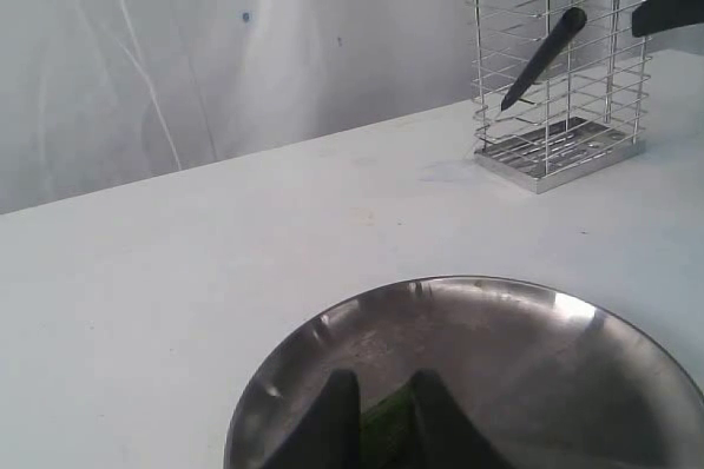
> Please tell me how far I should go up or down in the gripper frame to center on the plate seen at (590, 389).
Down by 4.6 inches.
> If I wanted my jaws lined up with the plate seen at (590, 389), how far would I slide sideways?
Right by 4.7 inches.
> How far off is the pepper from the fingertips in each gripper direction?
Right by 0.2 inches, down by 4.8 inches, forward by 6.2 inches.
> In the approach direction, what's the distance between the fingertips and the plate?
About 7.3 inches.
